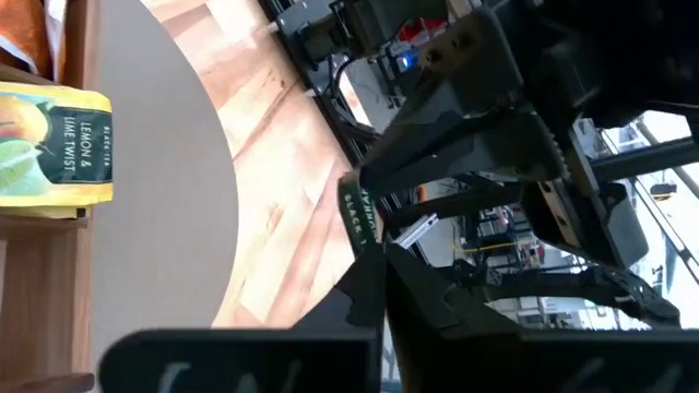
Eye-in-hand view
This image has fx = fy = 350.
Which way is the yellow lemon packet located at column 57, row 142 from the fingertips, left or right, and how far? Use metres.
0.158 metres to the left
In the gripper's frame of reference, is the yellow lemon packet located at column 57, row 142 up or down from the jaws' axis, and how much? Use metres.
0.023 metres up
The yellow lemon packet located at column 57, row 142: how far in front of the fingers, along the direction the hand points? Use metres.
0.077 metres
